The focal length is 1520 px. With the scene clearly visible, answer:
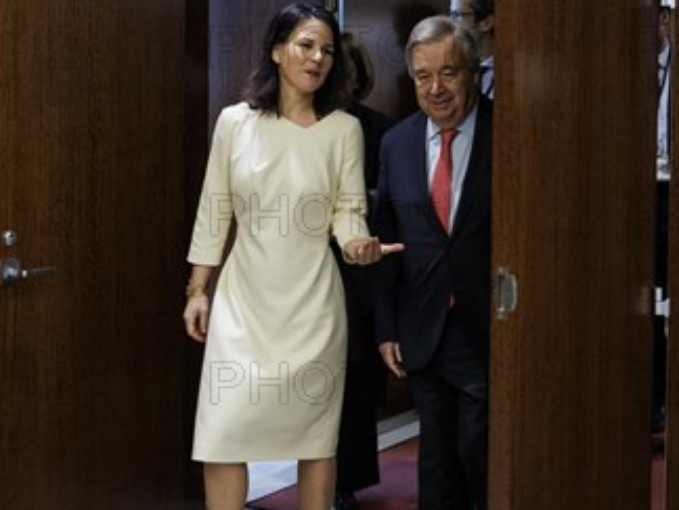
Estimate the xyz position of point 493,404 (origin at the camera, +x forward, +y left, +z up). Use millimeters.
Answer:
(3273, -333, -321)

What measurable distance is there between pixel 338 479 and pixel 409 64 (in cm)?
166

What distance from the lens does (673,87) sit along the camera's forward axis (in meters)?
3.95

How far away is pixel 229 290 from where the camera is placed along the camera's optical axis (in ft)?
13.0

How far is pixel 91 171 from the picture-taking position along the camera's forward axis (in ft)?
13.9

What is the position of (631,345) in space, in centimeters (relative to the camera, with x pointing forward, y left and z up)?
(384, -74, -23)

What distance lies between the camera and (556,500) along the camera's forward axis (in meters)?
3.49

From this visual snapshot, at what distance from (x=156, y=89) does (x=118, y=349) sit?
0.77 meters

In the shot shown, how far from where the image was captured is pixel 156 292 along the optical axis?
458cm

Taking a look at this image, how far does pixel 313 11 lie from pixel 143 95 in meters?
0.70

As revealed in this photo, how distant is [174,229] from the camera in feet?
15.3

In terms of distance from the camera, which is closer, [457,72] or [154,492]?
[457,72]

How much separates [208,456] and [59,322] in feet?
1.90

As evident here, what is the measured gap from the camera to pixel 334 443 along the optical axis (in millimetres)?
4043

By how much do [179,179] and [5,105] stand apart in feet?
2.88

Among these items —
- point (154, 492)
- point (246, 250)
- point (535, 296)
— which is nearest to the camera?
point (535, 296)

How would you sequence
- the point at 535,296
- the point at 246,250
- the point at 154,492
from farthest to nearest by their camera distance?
the point at 154,492
the point at 246,250
the point at 535,296

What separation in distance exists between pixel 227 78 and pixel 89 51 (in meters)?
1.60

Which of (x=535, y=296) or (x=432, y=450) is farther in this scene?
(x=432, y=450)

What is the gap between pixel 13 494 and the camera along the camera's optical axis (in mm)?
3993

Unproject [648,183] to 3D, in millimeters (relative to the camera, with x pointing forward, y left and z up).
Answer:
(3905, -799, 185)

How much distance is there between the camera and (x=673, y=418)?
3980 mm
